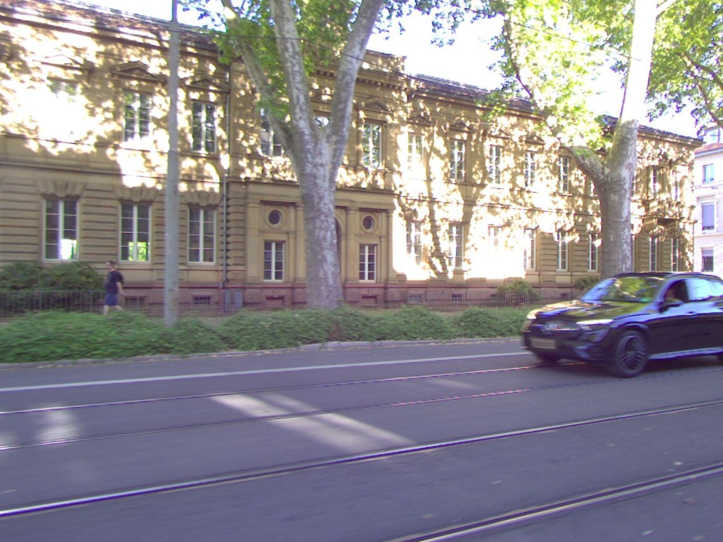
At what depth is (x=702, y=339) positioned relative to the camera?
9314 millimetres

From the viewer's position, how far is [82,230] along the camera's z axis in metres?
20.0

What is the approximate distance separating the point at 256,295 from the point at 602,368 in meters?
15.8

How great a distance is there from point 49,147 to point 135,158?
281cm

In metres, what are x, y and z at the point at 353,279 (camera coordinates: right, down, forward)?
(-0.34, 0.38, 23.81)

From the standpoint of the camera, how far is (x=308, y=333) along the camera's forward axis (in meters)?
11.6

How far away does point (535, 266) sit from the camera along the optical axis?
30001 mm

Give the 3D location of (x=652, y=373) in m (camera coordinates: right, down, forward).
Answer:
(4.25, 1.43, 7.75)

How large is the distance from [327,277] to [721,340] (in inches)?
313

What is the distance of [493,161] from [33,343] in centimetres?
2947

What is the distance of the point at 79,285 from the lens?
17.3m

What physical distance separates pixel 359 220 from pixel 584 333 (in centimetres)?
1633

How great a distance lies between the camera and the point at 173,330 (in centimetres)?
1057

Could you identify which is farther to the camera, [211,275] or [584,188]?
[584,188]

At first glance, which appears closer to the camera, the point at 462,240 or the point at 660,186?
the point at 462,240

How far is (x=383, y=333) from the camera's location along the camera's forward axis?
12247 millimetres

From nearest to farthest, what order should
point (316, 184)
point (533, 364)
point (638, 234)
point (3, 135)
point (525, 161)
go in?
1. point (533, 364)
2. point (316, 184)
3. point (3, 135)
4. point (525, 161)
5. point (638, 234)

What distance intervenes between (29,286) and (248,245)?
304 inches

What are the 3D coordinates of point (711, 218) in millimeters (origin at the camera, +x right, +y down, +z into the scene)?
(30468, -4368, 46097)

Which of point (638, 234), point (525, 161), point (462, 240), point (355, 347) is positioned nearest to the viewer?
point (355, 347)

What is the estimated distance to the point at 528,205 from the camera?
29627 mm

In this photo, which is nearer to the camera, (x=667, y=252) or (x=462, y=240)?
(x=462, y=240)

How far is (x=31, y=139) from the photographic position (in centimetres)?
1932
